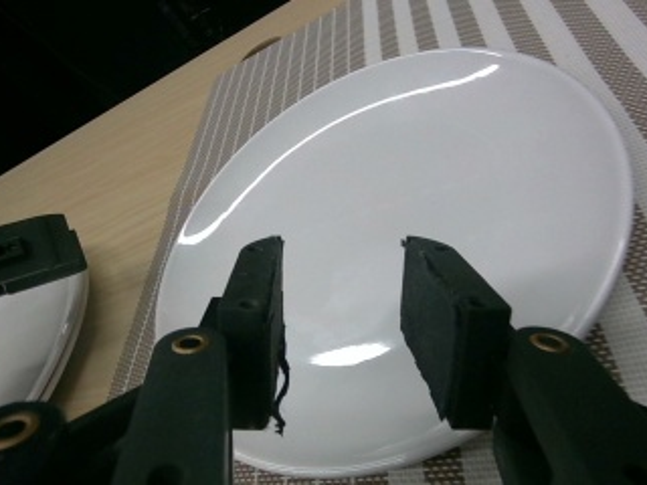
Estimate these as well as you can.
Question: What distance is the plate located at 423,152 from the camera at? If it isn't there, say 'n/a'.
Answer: 20.7 cm.

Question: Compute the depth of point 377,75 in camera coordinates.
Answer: 23.1 cm.

